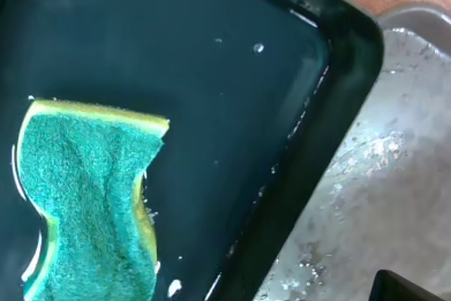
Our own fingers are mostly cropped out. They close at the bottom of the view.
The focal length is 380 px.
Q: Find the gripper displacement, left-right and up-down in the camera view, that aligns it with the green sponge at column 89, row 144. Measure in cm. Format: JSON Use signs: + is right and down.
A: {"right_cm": -4.3, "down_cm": -0.1}
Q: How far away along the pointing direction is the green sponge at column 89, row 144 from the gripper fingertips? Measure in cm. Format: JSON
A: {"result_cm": 8.9}
